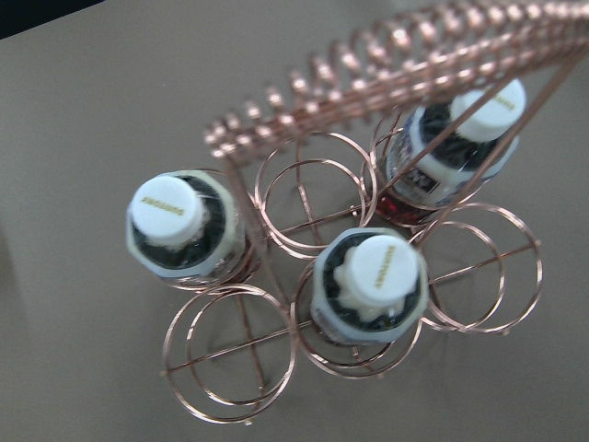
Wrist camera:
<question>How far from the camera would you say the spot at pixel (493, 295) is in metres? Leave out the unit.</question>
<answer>0.395</answer>
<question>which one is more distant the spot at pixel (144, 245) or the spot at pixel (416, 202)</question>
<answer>spot at pixel (416, 202)</answer>
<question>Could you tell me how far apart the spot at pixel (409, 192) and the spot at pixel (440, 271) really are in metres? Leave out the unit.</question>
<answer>0.113</answer>
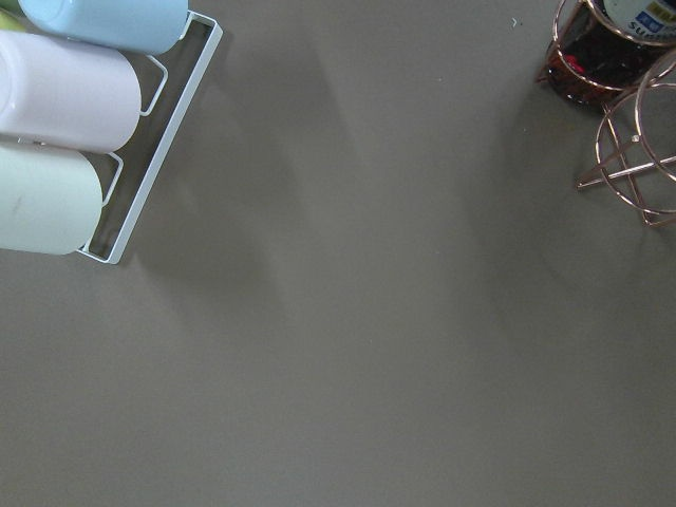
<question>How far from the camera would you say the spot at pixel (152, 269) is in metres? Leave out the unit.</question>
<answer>0.422</answer>
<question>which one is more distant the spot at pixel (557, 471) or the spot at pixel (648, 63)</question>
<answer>spot at pixel (557, 471)</answer>
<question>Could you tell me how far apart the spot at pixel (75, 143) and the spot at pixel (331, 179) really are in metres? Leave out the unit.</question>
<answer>0.187</answer>
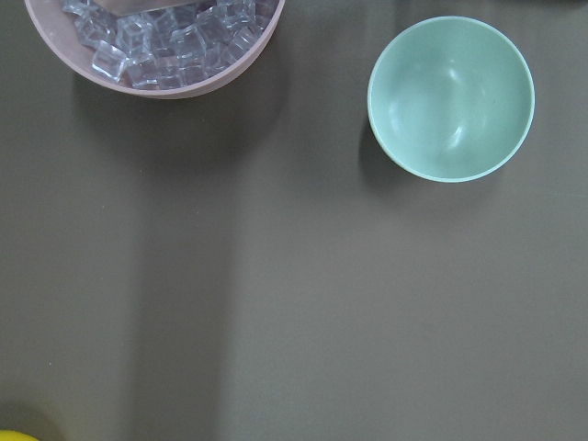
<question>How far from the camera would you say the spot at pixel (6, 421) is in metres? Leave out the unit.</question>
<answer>0.402</answer>
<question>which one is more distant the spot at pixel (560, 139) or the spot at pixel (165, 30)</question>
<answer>spot at pixel (560, 139)</answer>
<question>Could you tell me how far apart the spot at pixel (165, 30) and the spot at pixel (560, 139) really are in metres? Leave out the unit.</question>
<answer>0.372</answer>
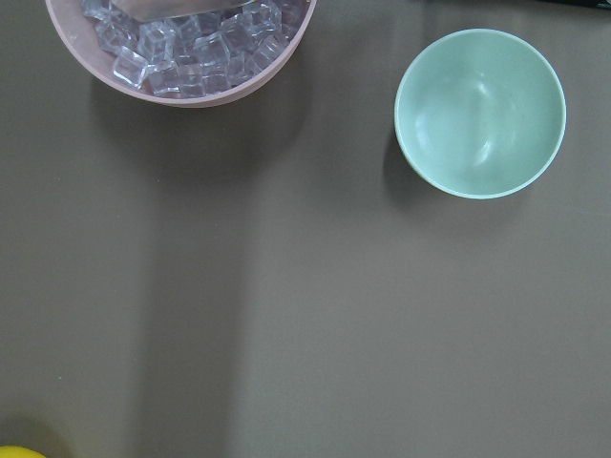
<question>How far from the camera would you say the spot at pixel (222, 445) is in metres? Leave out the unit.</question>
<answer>0.404</answer>
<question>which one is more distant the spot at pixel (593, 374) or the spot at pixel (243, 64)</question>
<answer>spot at pixel (593, 374)</answer>
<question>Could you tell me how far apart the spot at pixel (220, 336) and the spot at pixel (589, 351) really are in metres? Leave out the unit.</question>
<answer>0.341</answer>
